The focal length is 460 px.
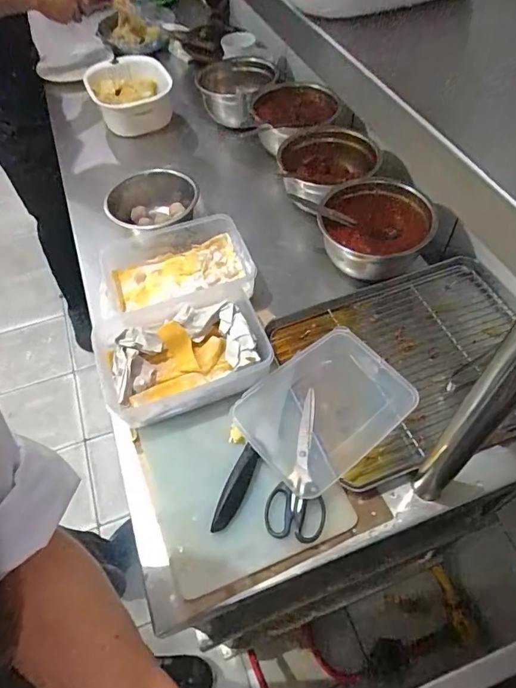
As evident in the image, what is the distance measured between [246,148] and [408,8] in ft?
2.104

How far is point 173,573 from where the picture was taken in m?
0.559

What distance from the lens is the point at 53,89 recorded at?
1.262 m

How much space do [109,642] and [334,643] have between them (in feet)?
3.488

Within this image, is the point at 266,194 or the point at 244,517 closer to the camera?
the point at 244,517

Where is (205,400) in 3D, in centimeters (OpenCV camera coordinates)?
(-7.6, 8.2, 67.1)

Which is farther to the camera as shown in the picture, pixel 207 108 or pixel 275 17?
pixel 207 108

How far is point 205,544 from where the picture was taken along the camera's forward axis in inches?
22.44

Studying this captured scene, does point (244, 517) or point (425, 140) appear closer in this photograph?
point (244, 517)

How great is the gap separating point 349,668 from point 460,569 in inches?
14.91

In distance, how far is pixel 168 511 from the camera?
597 millimetres

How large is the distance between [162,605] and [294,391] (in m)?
0.314

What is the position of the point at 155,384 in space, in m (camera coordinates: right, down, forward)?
(-0.154, 0.061, 0.694)

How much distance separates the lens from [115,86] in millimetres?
1188

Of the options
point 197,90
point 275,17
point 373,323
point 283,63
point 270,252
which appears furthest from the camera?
point 283,63

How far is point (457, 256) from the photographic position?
831 millimetres

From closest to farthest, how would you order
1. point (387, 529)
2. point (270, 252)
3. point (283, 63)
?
point (387, 529) → point (270, 252) → point (283, 63)

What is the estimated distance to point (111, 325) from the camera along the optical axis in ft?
2.346

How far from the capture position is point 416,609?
1239 millimetres

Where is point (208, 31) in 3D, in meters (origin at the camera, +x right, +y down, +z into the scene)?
(-0.143, -0.909, 1.351)

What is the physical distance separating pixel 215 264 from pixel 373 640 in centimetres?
108.5

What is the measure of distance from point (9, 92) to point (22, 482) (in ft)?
3.650

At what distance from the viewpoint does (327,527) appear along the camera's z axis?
0.575m
